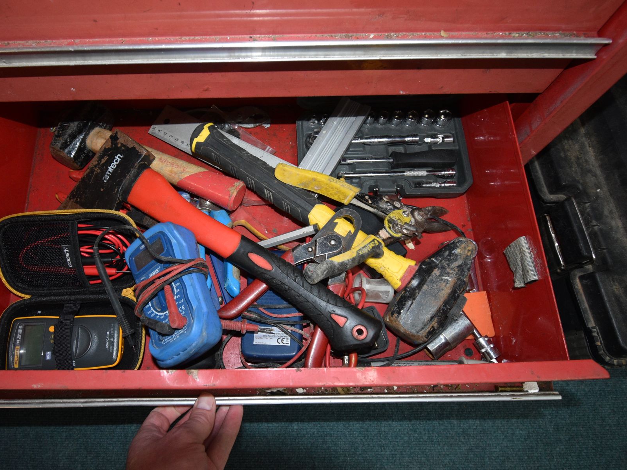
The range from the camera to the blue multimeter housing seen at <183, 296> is 17.7 inches.
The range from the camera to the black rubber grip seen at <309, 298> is 17.9 inches.
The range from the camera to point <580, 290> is 20.4 inches.
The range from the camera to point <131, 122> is 24.0 inches.
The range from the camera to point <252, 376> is 15.8 inches.
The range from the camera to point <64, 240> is 20.1 inches.
